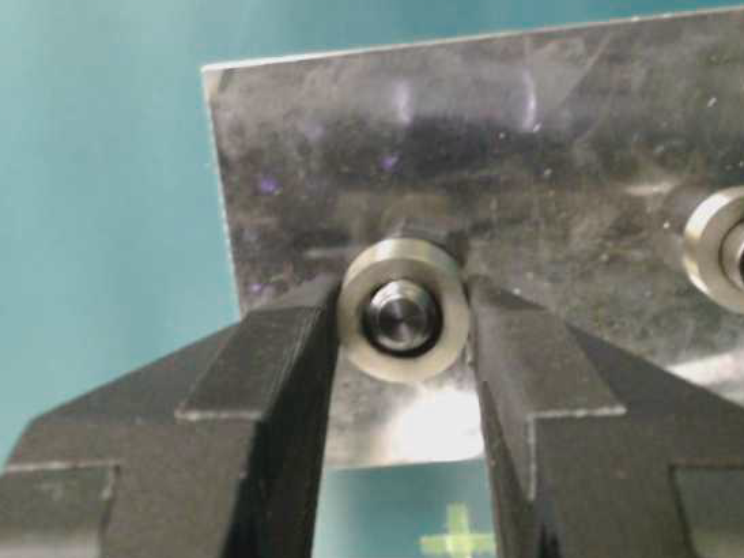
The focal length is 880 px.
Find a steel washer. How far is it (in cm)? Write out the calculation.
Location: (401, 349)
Opposite edges: (403, 238), (403, 381)
Apparent span = 381 - 238 = 143 px
Real span ~ 2.6 cm
Depth = focal length * real span / apparent span = 880 * 2.6 / 143 = 16.0 cm
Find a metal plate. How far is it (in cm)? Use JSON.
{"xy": [522, 138], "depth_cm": 20.0}
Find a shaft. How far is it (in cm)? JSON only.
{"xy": [399, 316], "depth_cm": 15.3}
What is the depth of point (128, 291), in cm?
23.8
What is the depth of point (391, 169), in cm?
20.3
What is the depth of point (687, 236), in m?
0.186
